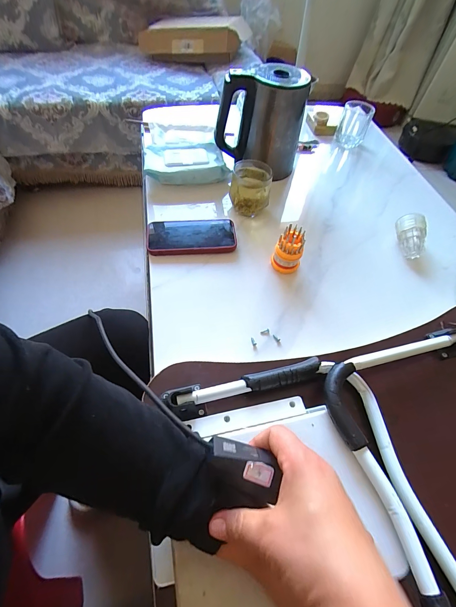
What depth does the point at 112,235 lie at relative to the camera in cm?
125.7

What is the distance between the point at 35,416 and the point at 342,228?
1.949 feet

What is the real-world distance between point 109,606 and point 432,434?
0.695 meters

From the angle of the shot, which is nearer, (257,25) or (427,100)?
(257,25)

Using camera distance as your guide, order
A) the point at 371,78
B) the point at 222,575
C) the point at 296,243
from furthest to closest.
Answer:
1. the point at 371,78
2. the point at 296,243
3. the point at 222,575

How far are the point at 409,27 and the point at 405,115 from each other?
46.5cm

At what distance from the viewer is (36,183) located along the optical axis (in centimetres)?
124.2

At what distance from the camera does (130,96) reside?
1070mm

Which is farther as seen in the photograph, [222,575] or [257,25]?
[257,25]

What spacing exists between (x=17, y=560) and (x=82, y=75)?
1.548 metres

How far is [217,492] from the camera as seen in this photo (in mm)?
225

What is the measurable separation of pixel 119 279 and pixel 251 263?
0.693 m

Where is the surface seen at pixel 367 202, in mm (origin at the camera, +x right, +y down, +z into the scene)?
(314, -229, 643)

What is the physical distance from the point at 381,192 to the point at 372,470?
61.6 cm

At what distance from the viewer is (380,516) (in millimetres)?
288

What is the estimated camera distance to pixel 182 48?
126.7cm

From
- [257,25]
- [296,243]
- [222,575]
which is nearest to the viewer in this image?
[222,575]

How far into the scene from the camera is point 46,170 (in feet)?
3.907

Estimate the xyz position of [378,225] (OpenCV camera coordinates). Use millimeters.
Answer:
(321, -166, 607)

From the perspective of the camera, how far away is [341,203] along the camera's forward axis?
2.107 ft

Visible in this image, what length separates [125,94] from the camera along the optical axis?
3.483 feet

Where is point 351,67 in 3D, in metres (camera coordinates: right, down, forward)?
(0.867, -1.658, 2.005)

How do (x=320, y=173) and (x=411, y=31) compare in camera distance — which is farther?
(x=411, y=31)
